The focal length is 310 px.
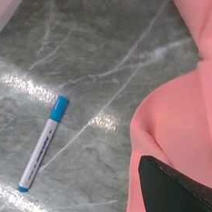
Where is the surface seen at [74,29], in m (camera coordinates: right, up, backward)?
(-0.040, 0.095, -0.386)

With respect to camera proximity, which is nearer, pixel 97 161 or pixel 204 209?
pixel 204 209

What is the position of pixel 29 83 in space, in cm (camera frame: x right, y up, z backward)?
(-9.6, 2.8, -38.2)

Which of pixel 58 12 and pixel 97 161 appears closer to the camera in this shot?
pixel 97 161

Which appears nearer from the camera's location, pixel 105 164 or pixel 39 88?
pixel 105 164

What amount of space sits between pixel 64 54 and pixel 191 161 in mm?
195

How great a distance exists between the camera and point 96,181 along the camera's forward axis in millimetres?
340

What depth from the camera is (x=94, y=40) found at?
37.7 cm

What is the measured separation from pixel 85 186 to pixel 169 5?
22.6 centimetres

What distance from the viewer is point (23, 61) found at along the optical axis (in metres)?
0.391

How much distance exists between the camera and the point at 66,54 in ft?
1.249

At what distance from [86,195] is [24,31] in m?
0.225

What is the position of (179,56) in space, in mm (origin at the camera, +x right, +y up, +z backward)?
(79, 54, -353)

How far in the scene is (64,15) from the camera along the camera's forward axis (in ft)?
1.288

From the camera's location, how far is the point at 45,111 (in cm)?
37.0

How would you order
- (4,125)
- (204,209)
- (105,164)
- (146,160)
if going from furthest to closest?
(4,125) > (105,164) > (146,160) > (204,209)

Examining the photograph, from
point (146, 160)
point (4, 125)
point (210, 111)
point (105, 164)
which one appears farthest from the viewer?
point (4, 125)

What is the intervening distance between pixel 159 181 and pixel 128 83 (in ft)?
0.791

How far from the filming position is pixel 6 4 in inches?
9.14

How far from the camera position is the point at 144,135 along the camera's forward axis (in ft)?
1.028

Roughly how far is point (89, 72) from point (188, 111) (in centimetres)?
12.3

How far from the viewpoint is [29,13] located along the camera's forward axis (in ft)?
1.325

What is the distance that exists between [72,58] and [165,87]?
0.120 m
